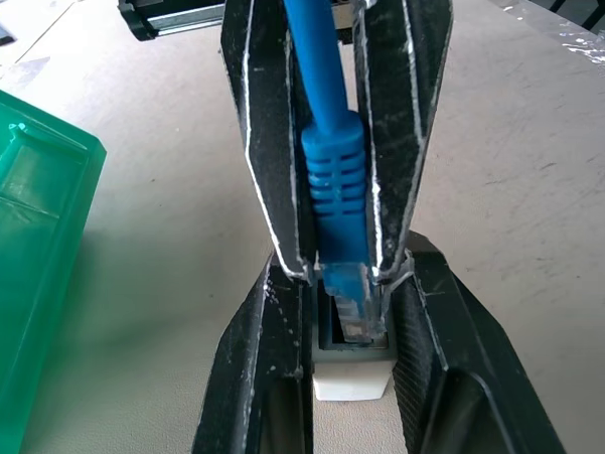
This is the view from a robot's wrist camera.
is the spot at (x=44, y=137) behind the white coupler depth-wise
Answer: Yes.
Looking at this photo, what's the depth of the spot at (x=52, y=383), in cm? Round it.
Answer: About 12cm.
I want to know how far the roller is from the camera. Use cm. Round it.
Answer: Not found.
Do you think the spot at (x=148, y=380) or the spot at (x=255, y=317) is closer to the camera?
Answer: The spot at (x=255, y=317).
